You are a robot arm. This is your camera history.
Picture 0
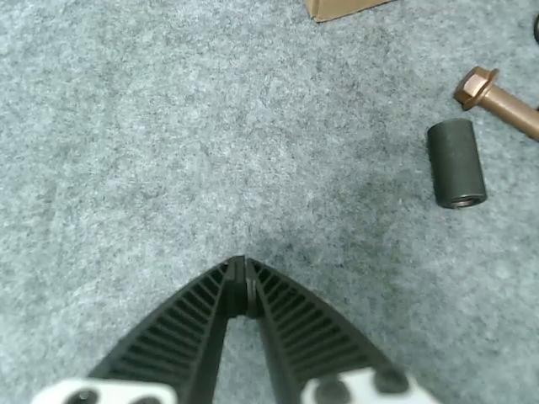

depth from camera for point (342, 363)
~8.1 cm.
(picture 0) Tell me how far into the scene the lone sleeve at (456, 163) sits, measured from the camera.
~15.4 cm.
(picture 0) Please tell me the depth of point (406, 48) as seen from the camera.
~18.7 cm.
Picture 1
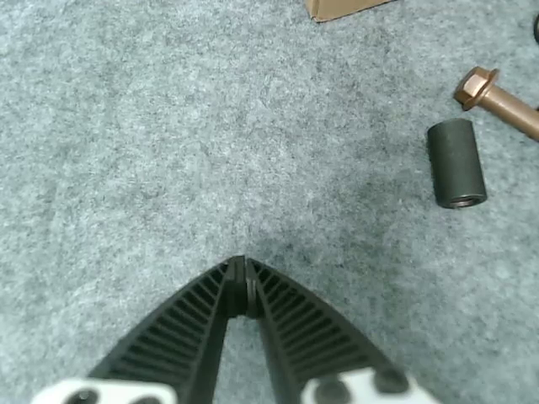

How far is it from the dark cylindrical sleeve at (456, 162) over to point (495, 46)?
~7.9 cm.
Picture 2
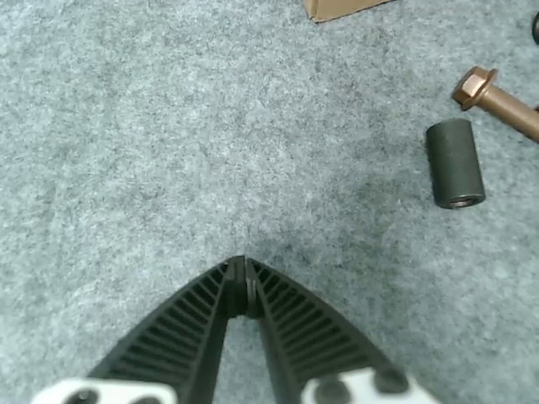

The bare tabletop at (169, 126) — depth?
~17.6 cm.
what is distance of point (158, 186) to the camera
~16.8 cm.
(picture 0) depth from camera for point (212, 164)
~17.0 cm.
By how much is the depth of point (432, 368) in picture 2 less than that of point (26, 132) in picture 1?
2.7 cm.
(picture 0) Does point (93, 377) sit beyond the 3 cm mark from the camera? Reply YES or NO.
YES.
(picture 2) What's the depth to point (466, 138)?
~15.7 cm.
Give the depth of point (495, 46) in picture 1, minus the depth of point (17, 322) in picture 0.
3.8 cm.
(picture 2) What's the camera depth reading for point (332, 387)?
~7.5 cm.
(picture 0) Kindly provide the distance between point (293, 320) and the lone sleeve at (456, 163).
~10.1 cm.
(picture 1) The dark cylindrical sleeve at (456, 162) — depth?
~15.4 cm.
